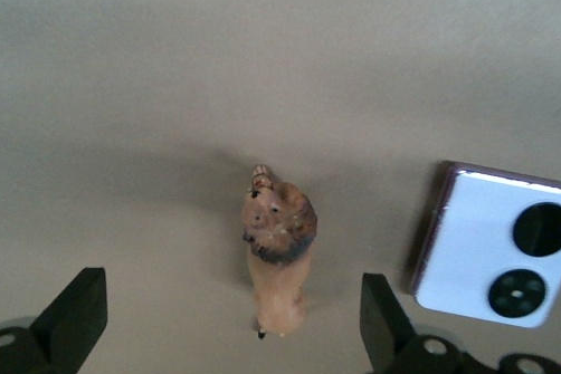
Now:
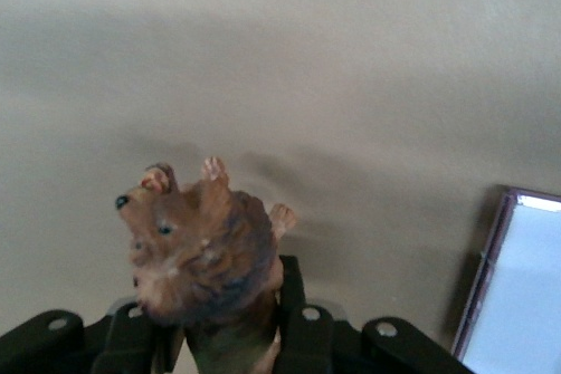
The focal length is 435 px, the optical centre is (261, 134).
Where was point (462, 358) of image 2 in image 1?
[418, 288]
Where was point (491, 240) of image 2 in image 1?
[439, 202]
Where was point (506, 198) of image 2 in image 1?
[451, 170]
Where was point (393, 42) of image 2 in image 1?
[371, 56]
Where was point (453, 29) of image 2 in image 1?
[414, 47]
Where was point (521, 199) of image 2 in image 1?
[461, 171]
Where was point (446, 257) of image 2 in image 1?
[408, 214]
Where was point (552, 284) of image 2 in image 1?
[481, 230]
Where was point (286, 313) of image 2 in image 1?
on the gripper
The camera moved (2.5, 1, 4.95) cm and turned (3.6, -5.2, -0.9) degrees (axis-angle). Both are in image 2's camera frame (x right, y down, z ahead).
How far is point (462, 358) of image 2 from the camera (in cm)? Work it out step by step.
Same point in image 1: (418, 288)
Lens distortion: small
Corrected for the turn = (418, 288) rotated by (-3.6, 5.2, 0.9) degrees = (466, 329)
Shift in y = 329 - 358 = -29 px
Pixels from centre = 329 - 134 = 195 px
Depth = (focal length · move down - pixels from centre · move ahead) / shift = (435 · 1 - 195 · 4.95) / (-29) = (435 - 965.25) / (-29) = -530.25 / (-29) = 18.3 cm
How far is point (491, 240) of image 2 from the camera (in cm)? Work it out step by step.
Same point in image 1: (439, 202)
Lens distortion: small
Corrected for the turn = (439, 202) rotated by (-3.6, 5.2, 0.9) degrees = (488, 237)
Shift in x = 488 - 491 = -3 px, too small to triangulate
Estimated depth ≈ 17.0 cm
